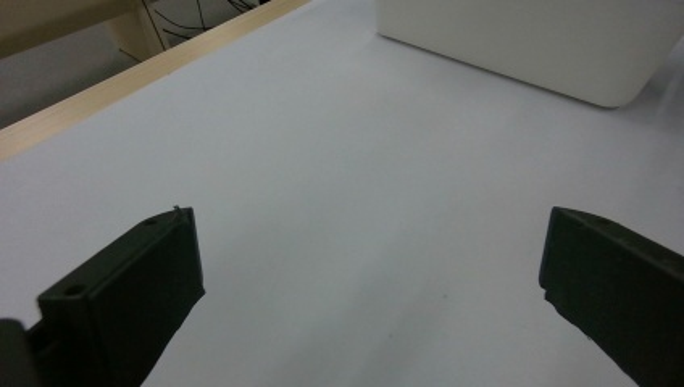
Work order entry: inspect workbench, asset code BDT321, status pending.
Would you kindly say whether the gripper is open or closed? Open
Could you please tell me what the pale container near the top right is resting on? On the white tabletop
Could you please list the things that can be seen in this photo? Dark gripper fingers, white surface, pale container, wooden edging, dark cables
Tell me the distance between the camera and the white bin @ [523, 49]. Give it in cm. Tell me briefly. Close to 30.7 cm.
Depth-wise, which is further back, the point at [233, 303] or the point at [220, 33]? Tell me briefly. I'd go with the point at [220, 33].
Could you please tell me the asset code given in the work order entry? The asset code is BDT321.
